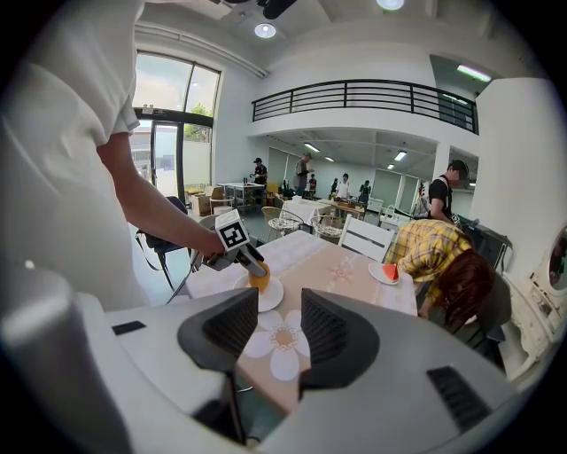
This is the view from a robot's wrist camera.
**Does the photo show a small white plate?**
Yep

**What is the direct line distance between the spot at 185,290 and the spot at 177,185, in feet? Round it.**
About 13 feet

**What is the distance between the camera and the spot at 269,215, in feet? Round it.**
About 6 feet

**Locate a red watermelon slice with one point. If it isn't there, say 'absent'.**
390,270

